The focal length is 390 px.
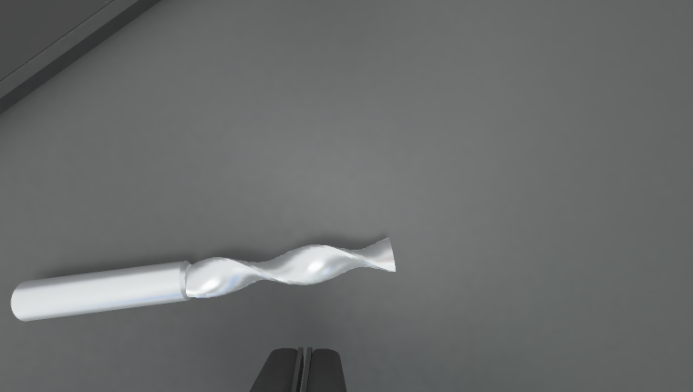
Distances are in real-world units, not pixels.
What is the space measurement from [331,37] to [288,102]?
0.019 m

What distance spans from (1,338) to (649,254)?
0.171 metres

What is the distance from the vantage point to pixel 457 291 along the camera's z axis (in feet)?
0.335

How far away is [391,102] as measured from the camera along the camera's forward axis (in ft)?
0.318

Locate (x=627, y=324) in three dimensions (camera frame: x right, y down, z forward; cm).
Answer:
(7.7, 3.5, 10.5)

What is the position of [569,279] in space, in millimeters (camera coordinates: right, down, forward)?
(60, 23, 103)

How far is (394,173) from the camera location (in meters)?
0.099

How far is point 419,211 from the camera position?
100mm

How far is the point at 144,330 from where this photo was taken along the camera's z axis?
0.327ft

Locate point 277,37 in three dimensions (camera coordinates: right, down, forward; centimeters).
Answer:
(-1.7, -3.8, 9.4)

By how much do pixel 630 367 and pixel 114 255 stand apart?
5.55 inches

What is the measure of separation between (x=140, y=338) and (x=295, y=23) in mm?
89

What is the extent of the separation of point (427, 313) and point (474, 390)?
2.6cm

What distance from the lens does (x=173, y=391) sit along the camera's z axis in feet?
0.333

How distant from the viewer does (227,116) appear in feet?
0.313

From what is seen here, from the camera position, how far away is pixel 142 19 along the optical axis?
9.3cm

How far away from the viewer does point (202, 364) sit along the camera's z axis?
0.332 feet
